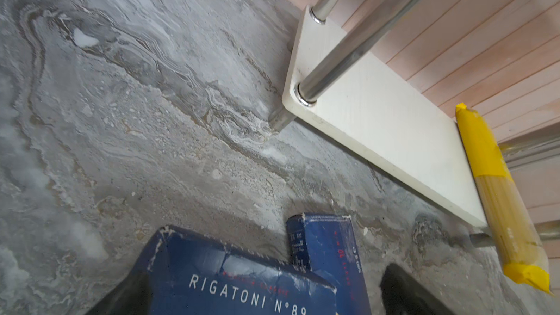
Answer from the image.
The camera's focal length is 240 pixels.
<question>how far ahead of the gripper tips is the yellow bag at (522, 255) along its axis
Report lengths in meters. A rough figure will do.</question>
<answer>0.16 meters.</answer>
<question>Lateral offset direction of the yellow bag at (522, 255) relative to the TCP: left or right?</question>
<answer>Right.</answer>
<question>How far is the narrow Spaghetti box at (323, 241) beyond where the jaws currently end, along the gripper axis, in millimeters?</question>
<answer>106 millimeters.</answer>
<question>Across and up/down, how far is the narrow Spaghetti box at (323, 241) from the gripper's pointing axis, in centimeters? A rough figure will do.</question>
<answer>6 centimeters to the right, 10 centimeters down.</answer>
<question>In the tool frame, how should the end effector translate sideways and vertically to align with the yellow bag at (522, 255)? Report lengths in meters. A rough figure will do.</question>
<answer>0.36 meters to the right, 0.19 meters down.</answer>
